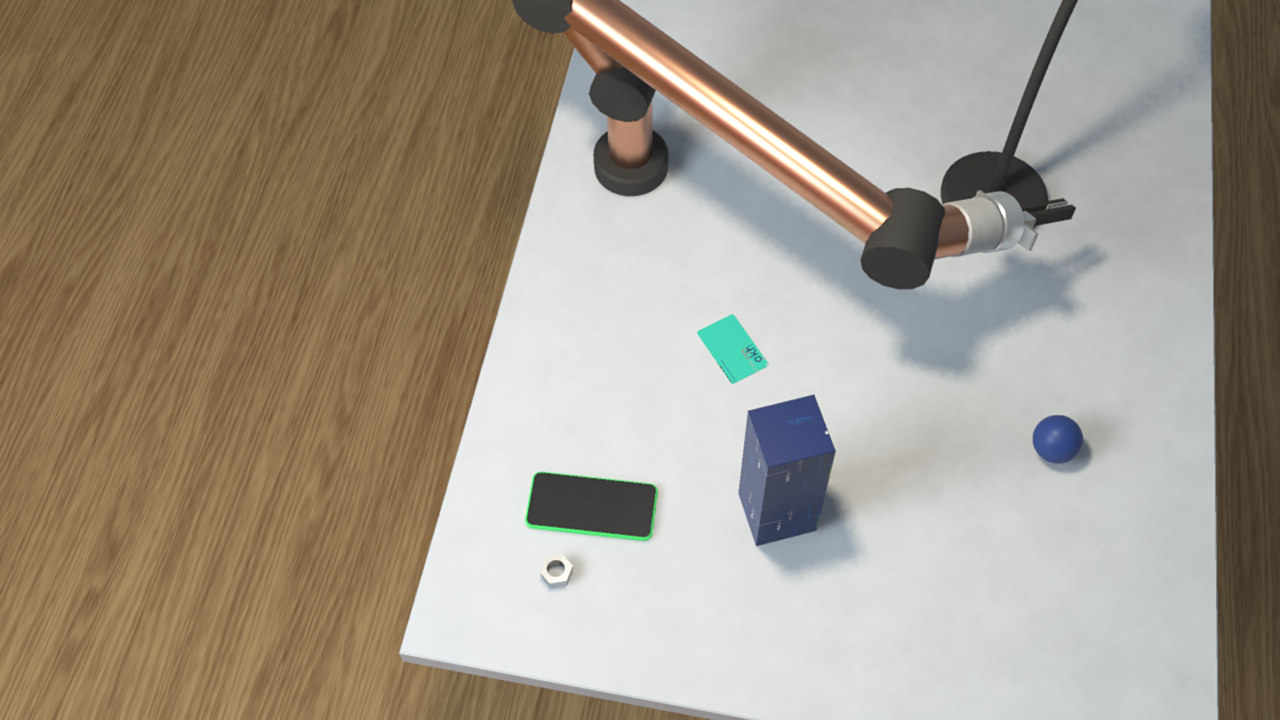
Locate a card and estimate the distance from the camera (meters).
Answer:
[732,348], 1.741 meters

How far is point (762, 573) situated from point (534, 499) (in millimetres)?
273

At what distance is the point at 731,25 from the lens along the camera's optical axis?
201.1cm

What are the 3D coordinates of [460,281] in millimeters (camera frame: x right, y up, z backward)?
(-358, 157, -2834)

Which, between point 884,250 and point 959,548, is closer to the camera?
point 884,250

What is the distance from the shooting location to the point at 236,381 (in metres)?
2.723

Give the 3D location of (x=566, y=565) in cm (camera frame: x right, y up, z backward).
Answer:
(-8.2, -22.9, -158.2)

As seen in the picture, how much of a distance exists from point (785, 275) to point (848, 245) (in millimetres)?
95

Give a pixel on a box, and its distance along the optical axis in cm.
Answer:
[785,469], 144.9 cm

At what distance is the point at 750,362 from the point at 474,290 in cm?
119.5

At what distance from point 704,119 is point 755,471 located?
0.394m

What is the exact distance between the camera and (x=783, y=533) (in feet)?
5.240

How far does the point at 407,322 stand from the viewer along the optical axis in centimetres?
278.6

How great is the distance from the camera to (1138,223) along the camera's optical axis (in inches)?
72.05

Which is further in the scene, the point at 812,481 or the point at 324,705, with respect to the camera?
the point at 324,705

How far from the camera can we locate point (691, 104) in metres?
1.572

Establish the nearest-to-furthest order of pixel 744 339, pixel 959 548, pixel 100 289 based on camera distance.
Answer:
pixel 959 548
pixel 744 339
pixel 100 289

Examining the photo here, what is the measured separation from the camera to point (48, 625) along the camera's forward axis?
2.479m

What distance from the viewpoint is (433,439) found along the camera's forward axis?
265.5cm
